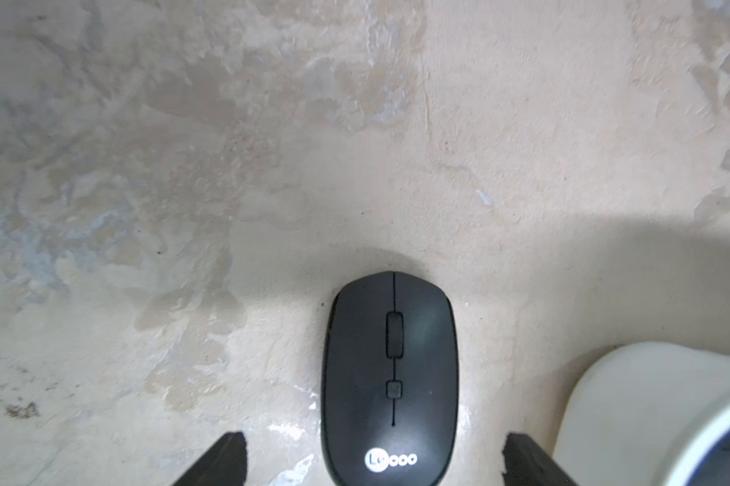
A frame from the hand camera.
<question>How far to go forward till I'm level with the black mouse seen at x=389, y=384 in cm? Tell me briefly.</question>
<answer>3 cm along the approach axis.</answer>
